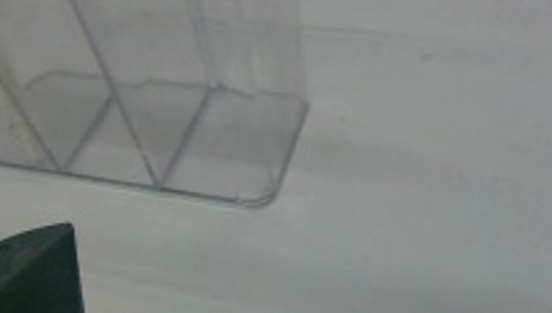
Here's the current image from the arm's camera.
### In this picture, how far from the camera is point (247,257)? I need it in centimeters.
18.3 centimeters or so.

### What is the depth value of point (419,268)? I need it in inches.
It's about 6.8 inches away.

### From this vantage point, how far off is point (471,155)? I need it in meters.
0.202 meters from the camera.

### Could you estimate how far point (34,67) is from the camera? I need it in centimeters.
It's 17.6 centimeters away.

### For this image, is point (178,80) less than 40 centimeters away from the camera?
yes

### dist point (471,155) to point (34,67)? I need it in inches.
roughly 5.9 inches

